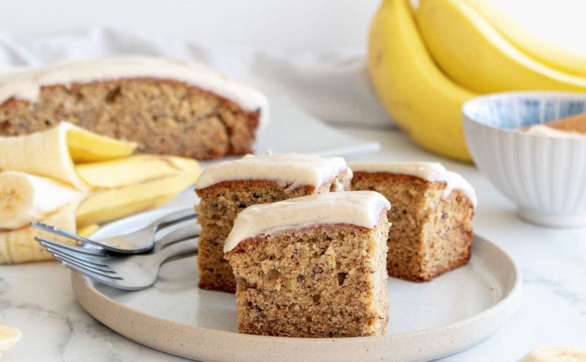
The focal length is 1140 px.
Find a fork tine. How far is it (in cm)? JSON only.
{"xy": [63, 233], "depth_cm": 42.6}
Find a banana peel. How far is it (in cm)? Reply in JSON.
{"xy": [136, 193], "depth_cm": 51.0}
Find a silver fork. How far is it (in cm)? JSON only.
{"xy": [130, 236], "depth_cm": 46.2}
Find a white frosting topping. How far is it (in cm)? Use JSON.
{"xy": [309, 214], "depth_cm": 39.0}
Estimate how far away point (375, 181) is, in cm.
45.8
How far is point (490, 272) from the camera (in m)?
0.455
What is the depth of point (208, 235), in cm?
44.2
